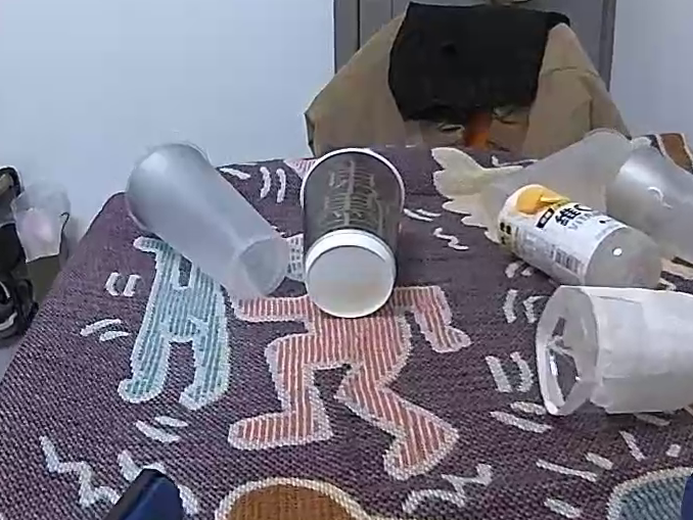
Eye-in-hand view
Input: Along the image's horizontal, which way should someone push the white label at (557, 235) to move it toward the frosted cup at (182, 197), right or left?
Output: left
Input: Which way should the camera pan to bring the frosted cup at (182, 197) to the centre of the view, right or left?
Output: left
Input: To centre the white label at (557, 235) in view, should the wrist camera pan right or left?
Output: right
